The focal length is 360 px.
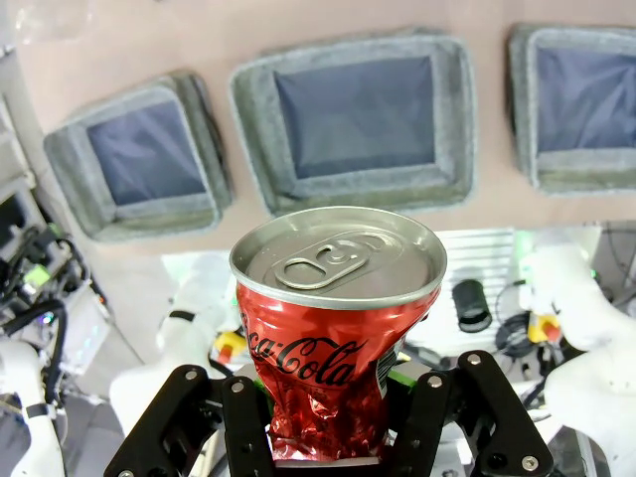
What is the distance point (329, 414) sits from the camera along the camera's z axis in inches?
4.09

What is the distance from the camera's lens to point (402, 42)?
0.342m

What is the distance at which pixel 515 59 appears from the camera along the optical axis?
0.364 meters

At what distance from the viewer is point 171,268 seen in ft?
2.881

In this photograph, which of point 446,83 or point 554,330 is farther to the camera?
point 554,330

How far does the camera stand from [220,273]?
2.698ft

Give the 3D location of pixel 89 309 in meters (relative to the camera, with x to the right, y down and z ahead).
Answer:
(-1.550, 0.427, 2.164)

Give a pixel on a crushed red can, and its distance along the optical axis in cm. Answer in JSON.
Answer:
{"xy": [334, 327], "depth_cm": 9.9}

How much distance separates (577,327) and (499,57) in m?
0.484

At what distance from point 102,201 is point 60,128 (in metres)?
0.162

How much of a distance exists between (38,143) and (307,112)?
1.881 meters

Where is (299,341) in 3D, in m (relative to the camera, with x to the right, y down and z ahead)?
(-0.004, 0.027, 0.102)

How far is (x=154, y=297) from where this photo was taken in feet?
6.899

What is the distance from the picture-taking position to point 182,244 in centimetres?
64.7

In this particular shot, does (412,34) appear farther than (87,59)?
No

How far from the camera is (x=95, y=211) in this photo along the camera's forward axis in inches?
23.18

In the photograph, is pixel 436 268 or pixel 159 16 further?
pixel 159 16

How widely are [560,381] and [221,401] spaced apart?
57.6 centimetres
